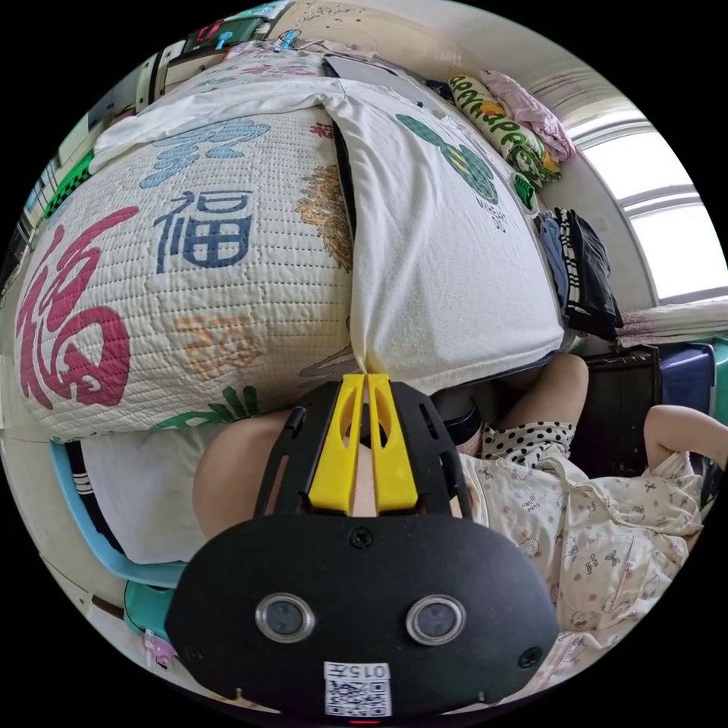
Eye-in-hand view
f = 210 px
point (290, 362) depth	28.3 cm
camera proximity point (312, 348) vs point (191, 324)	point (191, 324)
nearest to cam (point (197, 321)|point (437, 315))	point (197, 321)
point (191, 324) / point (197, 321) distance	0.7 cm
